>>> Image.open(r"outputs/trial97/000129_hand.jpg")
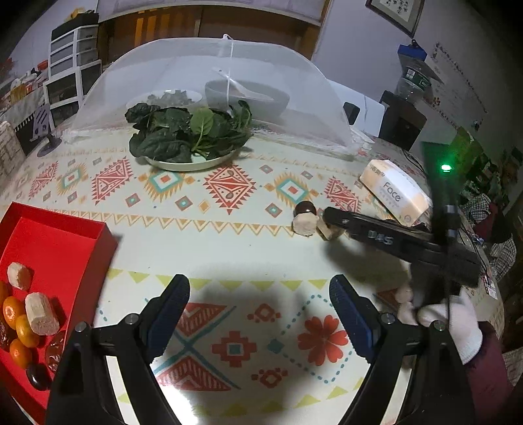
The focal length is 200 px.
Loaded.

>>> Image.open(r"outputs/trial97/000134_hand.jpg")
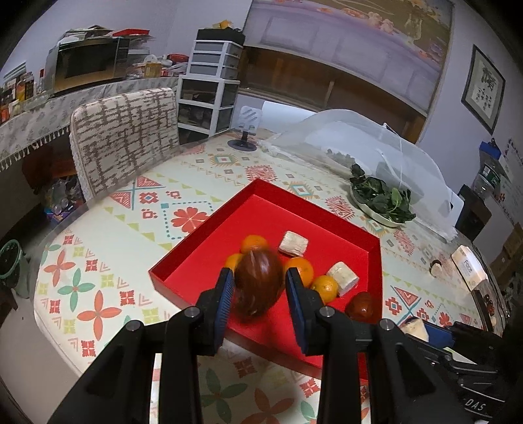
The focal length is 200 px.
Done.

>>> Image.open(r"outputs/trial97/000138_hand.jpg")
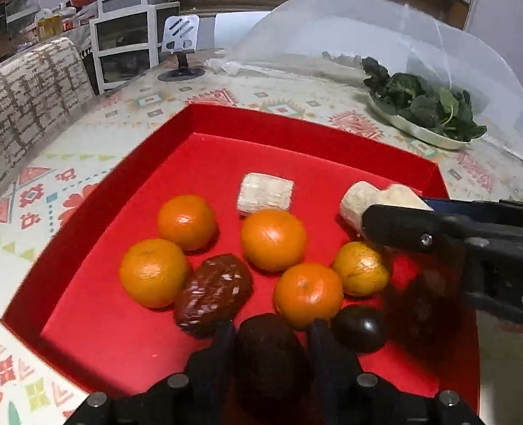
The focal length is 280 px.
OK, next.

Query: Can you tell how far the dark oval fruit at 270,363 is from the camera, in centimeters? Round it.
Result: 9
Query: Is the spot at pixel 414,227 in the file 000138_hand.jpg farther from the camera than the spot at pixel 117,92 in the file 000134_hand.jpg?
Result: no
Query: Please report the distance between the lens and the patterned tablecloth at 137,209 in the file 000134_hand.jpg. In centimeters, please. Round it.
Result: 25
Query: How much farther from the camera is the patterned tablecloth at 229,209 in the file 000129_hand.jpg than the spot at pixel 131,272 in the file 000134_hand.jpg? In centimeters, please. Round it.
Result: 6
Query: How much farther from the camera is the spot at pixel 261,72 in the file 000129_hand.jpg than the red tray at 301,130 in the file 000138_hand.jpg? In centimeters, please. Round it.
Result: 14
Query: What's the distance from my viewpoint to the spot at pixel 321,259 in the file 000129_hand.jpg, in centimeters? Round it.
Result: 22
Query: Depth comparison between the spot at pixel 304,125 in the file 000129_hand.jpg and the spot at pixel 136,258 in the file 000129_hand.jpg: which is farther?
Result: spot at pixel 304,125 in the file 000129_hand.jpg
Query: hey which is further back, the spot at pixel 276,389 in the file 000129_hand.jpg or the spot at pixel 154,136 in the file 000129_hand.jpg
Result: spot at pixel 154,136 in the file 000129_hand.jpg
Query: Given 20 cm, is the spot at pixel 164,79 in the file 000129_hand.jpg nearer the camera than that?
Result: no
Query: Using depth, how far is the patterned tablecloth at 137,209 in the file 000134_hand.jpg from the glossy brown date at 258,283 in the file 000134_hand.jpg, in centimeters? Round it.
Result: 24
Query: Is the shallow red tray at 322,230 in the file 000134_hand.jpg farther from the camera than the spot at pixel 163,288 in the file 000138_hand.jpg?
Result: yes
